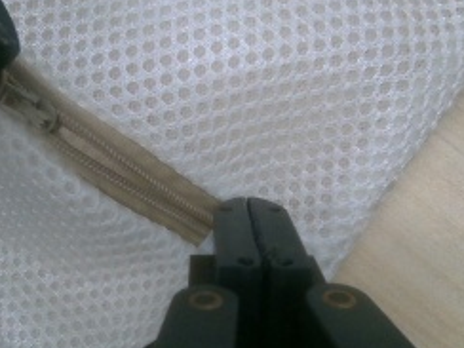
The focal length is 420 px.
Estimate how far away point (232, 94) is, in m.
0.105
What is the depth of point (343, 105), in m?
0.103
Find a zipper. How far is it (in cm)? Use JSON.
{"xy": [109, 160], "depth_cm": 10.9}
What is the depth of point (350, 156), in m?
0.103
